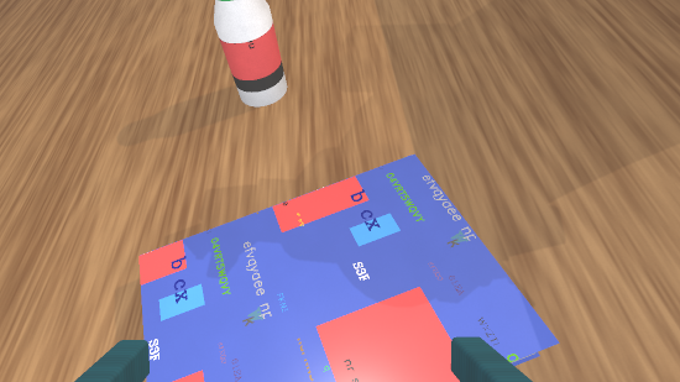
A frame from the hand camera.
For the book at 315,323, what's the left/right correction for the gripper? Give it in inches.
0.3 in right

Please estimate the fingertips' distance from the bottle at 247,33. Give it in inches.
8.9 in

In the wrist camera's image, what's the vertical gap between point 233,59 and the gripper's pointing direction? Give it in inches.
6.1 in up

How far would the fingers have to move in a straight line to touch point 487,124? Give it in inches.
8.7 in

In gripper-forward terms, how far away is the book at 315,323 from the tips? Give it in inches.
2.0 in

what's the forward distance to point 233,59 from the fingertips along the gripper's pointing direction
Give it in inches.
6.7 in

How much left-right adjustment before the fingers are lined up with point 233,59? Give it in inches.
2.0 in left

